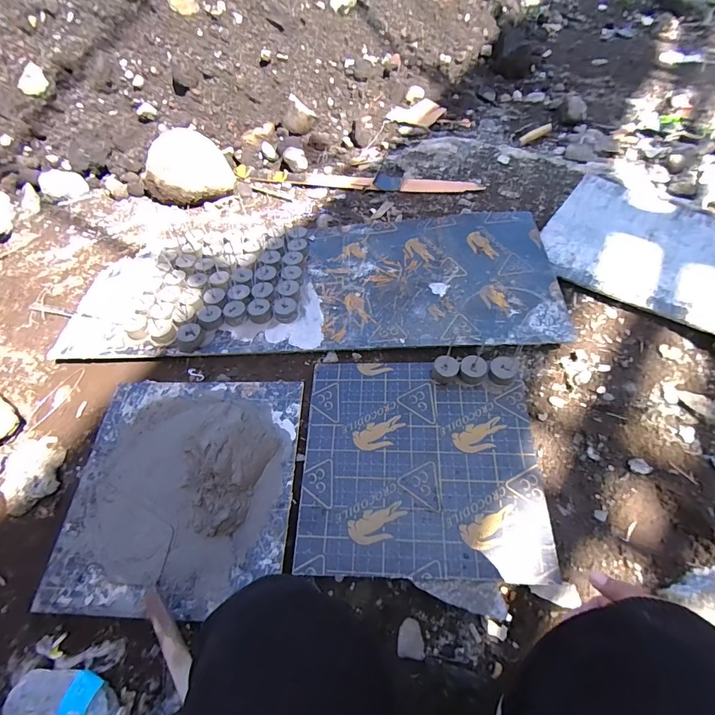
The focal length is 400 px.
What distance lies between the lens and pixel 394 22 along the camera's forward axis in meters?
1.79

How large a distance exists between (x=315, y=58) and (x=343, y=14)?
0.897 ft

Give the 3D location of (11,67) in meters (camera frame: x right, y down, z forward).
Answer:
(-1.350, -1.132, 1.543)

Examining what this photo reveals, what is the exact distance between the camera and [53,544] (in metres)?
0.72

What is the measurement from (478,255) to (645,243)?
0.42 metres

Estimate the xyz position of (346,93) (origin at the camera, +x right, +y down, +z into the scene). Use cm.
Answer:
(-4.5, -111.9, 167.5)

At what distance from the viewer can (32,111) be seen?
1.52 metres

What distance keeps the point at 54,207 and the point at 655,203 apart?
1960 mm

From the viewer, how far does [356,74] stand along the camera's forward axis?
5.577 feet

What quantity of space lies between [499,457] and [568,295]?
476 millimetres

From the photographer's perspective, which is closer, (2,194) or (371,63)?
(2,194)

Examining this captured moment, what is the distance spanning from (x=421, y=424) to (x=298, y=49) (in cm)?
167.4

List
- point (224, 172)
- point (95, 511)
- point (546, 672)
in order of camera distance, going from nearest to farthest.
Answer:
point (546, 672) → point (95, 511) → point (224, 172)

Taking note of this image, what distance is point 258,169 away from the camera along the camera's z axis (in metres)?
1.54

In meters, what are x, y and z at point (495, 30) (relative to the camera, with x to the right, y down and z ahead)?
(0.681, -1.620, 1.960)

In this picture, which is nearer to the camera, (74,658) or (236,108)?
(74,658)

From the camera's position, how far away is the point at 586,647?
1.057 ft

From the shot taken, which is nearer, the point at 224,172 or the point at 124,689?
the point at 124,689

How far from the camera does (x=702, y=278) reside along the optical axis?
3.033ft

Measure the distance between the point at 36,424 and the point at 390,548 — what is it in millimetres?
818

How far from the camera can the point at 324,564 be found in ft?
2.24

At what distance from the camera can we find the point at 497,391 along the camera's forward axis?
2.702ft

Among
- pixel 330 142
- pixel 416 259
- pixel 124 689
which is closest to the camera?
pixel 124 689
